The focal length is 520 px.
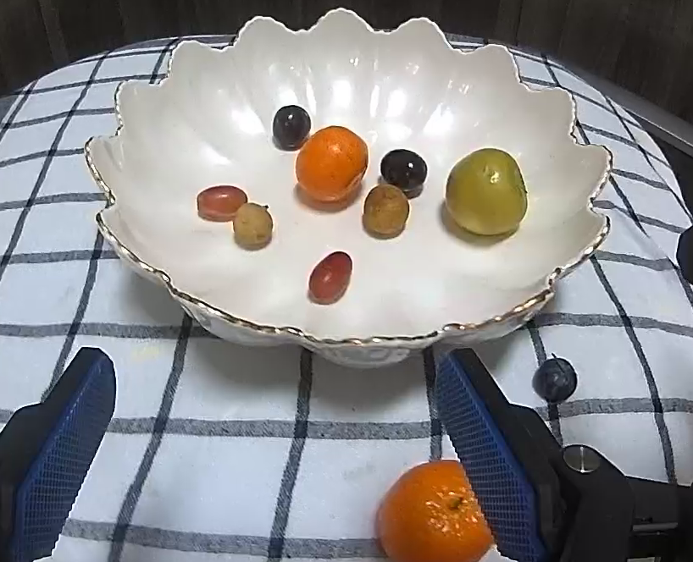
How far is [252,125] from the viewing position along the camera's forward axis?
1.129ft

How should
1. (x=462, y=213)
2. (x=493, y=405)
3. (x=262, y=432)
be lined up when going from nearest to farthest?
1. (x=493, y=405)
2. (x=262, y=432)
3. (x=462, y=213)

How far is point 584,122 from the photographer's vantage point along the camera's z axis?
0.392 metres

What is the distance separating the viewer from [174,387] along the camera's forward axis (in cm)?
23.3

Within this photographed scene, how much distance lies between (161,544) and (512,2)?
660 mm

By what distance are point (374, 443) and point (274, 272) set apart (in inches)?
4.14

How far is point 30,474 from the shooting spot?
0.067 meters

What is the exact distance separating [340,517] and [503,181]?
185 mm

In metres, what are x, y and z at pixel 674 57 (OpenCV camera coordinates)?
(0.389, -0.236, 0.473)

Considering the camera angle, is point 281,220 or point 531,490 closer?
point 531,490

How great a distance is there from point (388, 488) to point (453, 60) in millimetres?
285

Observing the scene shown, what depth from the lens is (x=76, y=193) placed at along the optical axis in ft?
1.014

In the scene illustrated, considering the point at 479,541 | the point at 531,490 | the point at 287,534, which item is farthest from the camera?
the point at 287,534

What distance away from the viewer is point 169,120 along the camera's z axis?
0.999ft

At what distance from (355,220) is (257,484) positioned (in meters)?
0.161

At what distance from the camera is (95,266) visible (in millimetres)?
273

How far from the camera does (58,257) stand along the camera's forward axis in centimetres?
27.4

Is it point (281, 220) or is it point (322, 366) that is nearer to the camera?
point (322, 366)

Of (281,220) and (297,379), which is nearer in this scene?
(297,379)

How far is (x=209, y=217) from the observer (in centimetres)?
29.1

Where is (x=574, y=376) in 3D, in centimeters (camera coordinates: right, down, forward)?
(11.2, 4.8, 23.5)

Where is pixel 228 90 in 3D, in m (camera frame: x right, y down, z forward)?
(-0.080, -0.131, 0.335)

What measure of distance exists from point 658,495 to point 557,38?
2.060ft
